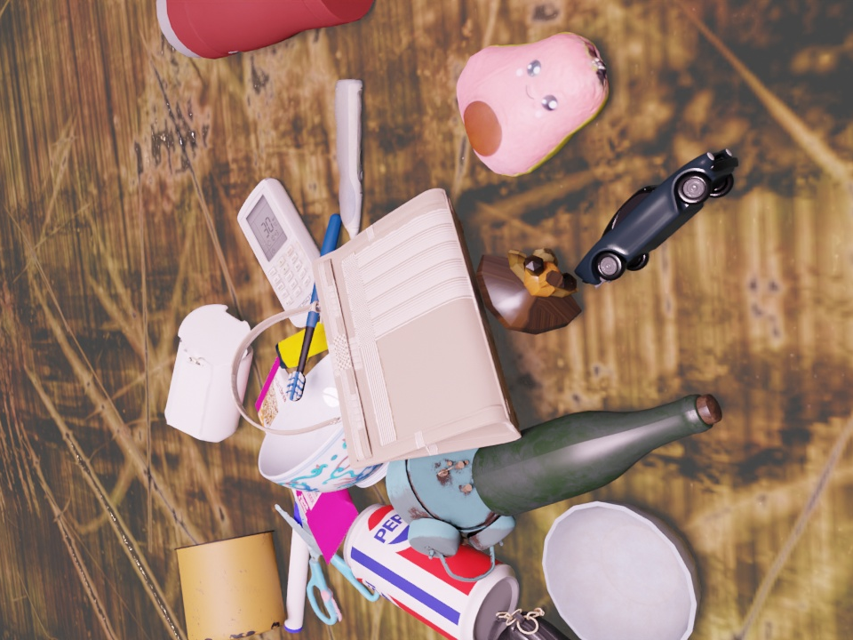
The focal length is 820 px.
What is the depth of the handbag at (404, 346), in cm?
59.0
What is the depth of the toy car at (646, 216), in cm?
49.6
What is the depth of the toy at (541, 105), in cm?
53.9
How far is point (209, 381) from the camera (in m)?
0.778
